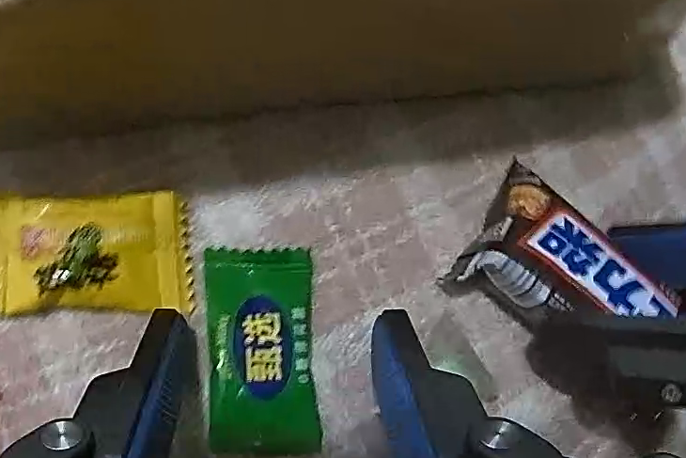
1. Reading the objects left to right like words in a sentence, does the yellow packet @ (116, 254) come before or after the green packet @ (262, 402)?
A) after B) before
B)
2. Going left to right through the image, is the yellow packet @ (116, 254) the first of the green packet @ (262, 402) and the yellow packet @ (116, 254) you would count?
A) yes B) no
A)
3. To tow the cardboard box @ (69, 50) closer to the centre of the photo, which side of it should the rope be tied to, left or right?
A) right B) left
A)
